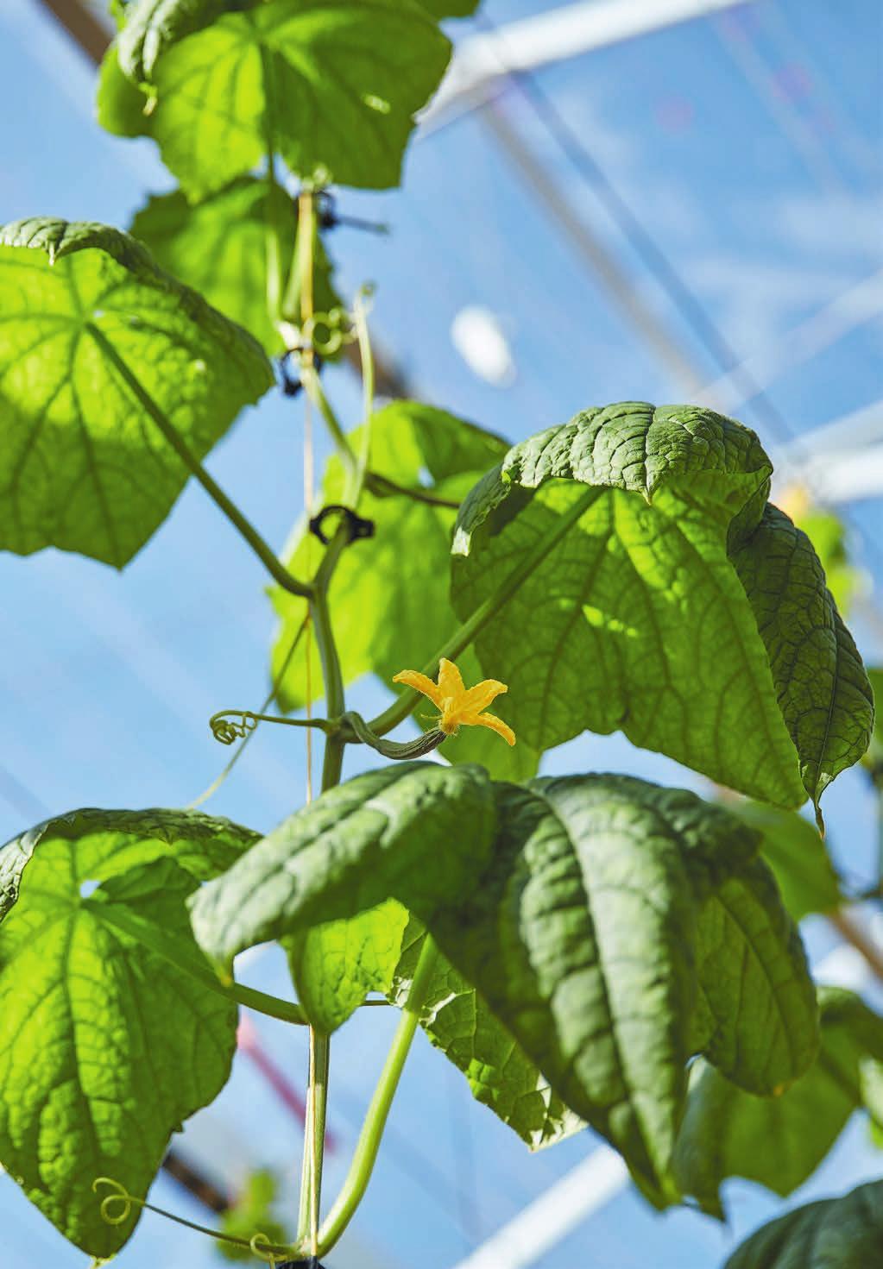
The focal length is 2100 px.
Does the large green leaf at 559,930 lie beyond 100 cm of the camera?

No

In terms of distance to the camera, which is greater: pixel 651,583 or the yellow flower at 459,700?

pixel 651,583

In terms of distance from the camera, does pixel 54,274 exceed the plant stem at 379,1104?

Yes

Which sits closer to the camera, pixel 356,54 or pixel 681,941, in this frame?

pixel 681,941

